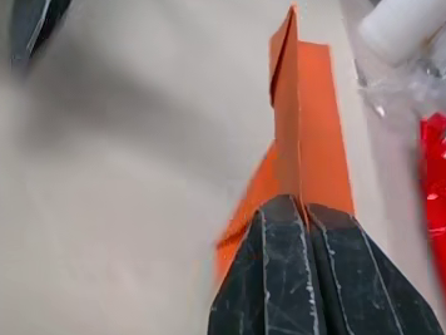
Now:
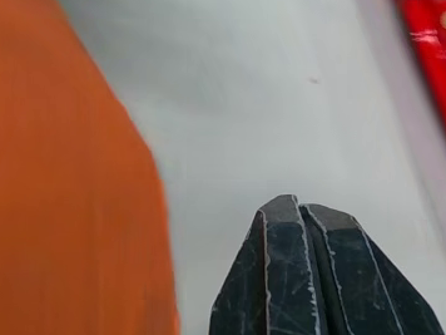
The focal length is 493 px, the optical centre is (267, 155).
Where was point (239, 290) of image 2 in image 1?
on the gripper
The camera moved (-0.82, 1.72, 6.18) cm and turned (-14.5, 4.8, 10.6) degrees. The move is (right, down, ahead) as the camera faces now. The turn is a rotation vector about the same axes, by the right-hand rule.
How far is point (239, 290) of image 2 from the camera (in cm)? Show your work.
Match in image 1: it moves with the camera, so can't triangulate
Estimated depth: about 6.7 cm
